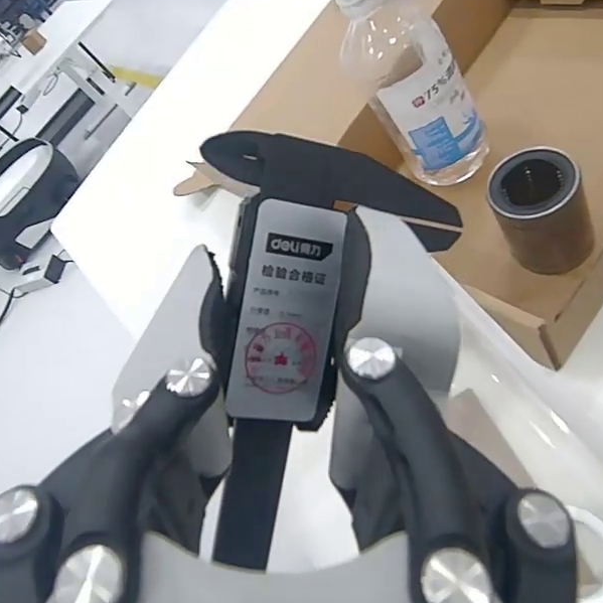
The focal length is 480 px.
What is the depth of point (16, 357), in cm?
213.2
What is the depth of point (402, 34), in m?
0.29
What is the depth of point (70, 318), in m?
2.05
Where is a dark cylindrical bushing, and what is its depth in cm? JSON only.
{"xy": [539, 204], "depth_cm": 26.8}
